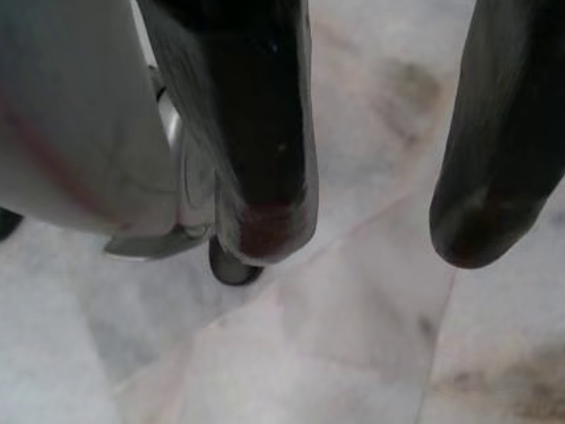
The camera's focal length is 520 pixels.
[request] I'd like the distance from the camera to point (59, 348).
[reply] 59.8 centimetres from the camera.
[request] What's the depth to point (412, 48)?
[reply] Roughly 65.9 centimetres.
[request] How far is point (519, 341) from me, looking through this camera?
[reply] It's 58.5 centimetres away.
